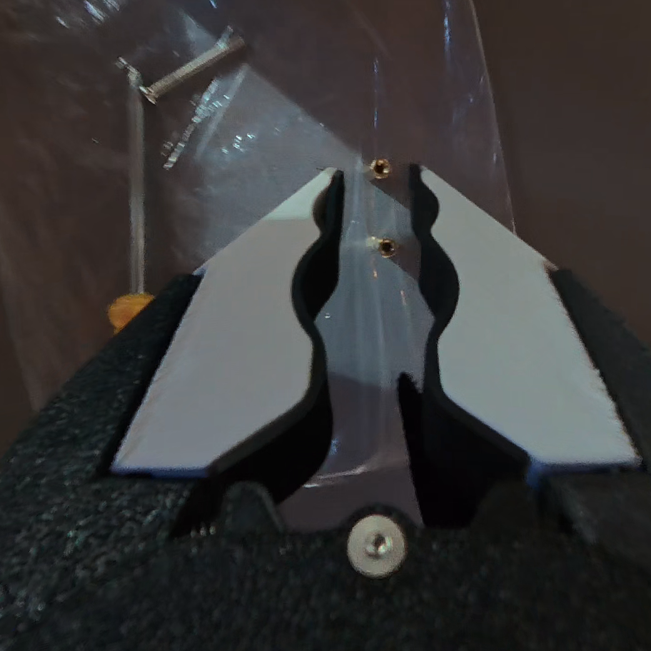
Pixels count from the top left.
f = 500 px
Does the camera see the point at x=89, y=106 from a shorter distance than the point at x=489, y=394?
No.
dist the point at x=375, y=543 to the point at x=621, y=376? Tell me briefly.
They're about 4.3 cm apart.
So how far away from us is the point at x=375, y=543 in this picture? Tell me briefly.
Somewhere near 5.8 cm.
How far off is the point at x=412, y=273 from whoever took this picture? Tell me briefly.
17.6 cm from the camera.
